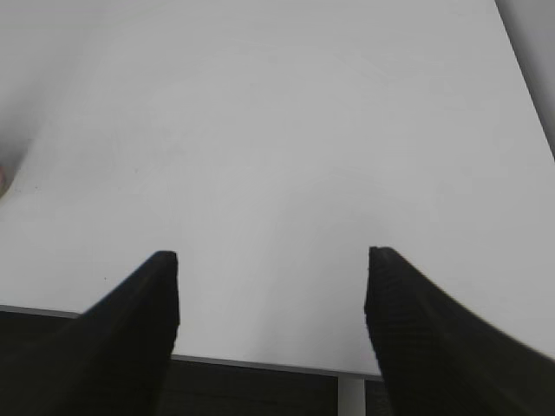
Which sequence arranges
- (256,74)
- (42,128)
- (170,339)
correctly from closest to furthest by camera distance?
(170,339) → (42,128) → (256,74)

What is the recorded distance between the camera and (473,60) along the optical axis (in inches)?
20.56

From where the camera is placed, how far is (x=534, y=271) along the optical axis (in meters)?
0.37

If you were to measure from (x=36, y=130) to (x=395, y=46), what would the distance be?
0.42 m

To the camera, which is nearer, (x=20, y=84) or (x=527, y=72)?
(x=20, y=84)

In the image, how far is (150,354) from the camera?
0.10m

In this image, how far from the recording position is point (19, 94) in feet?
1.49

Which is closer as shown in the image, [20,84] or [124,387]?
[124,387]

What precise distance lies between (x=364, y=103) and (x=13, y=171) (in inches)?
14.12

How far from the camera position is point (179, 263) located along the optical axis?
0.36 m

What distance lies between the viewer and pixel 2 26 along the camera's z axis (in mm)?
512

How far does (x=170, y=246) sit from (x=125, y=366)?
29.3 centimetres

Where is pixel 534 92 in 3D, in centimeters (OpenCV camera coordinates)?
(31.0, -12.2, 52.2)

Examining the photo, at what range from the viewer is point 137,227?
0.38 meters

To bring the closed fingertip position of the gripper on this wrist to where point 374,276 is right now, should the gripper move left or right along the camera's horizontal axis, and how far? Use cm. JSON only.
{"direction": "right", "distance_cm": 2.6}

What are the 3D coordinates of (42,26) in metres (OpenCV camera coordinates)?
(-0.285, -0.200, 0.515)

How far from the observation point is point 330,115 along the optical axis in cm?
46.0

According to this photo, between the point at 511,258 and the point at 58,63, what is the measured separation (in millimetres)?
507

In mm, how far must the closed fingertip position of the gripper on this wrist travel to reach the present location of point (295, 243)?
253

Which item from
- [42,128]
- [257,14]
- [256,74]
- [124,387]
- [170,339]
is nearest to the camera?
[124,387]

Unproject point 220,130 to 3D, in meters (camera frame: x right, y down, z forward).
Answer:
(-0.061, -0.064, 0.441)

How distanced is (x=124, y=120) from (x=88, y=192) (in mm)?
92

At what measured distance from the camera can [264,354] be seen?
1.054 ft

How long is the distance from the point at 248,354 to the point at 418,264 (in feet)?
0.53

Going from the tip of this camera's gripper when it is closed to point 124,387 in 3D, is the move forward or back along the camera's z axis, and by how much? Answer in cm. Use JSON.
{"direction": "back", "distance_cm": 4.1}

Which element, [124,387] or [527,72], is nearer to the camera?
[124,387]

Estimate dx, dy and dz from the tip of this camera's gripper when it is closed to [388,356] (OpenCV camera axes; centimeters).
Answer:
(2.8, 1.5, -1.7)
